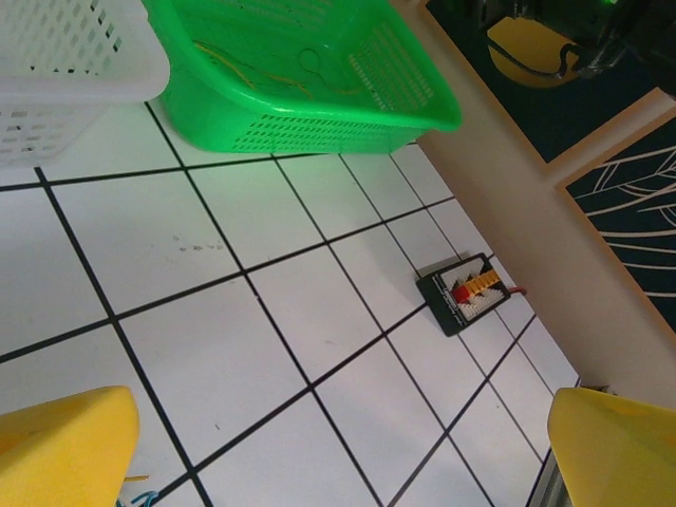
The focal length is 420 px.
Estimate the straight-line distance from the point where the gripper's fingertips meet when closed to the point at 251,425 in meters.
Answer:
0.196

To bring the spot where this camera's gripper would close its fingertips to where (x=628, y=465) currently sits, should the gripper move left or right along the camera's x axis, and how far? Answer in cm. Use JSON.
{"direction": "right", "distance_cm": 4.9}

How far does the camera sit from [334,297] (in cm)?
36.6

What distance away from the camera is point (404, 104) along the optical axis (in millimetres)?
553

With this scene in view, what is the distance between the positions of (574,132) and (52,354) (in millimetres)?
623

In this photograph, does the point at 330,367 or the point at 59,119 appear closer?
the point at 59,119

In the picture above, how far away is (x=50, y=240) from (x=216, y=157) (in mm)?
154

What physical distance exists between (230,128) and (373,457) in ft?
0.894

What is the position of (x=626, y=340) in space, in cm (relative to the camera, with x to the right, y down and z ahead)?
(40.6, 11.8, 57.8)

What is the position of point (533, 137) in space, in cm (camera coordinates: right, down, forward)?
(28.2, -16.9, 59.2)

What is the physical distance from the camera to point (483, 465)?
37.1cm

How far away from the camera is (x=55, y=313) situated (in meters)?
0.231

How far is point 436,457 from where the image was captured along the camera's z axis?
1.126 ft

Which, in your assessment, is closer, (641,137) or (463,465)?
(463,465)

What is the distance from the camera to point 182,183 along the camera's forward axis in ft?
1.081

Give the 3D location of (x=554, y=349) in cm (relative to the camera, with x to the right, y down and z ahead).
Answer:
(29.5, 12.6, 56.2)

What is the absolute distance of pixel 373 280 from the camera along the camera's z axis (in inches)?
16.11

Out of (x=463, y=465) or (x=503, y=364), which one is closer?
(x=463, y=465)

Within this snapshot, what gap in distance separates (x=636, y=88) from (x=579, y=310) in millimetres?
302

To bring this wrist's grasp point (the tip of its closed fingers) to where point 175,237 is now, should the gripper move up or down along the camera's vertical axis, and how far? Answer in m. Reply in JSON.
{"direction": "up", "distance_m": 0.048}

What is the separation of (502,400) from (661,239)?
0.313 meters

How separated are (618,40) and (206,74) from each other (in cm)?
25.8

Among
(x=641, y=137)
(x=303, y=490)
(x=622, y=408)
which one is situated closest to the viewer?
(x=622, y=408)

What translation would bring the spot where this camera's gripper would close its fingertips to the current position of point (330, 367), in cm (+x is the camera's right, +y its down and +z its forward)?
(-0.6, 5.3, 23.2)

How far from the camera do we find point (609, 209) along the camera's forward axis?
0.556 meters

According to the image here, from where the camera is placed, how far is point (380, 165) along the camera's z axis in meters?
0.529

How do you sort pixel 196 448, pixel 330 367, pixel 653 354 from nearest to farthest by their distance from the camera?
pixel 196 448 → pixel 330 367 → pixel 653 354
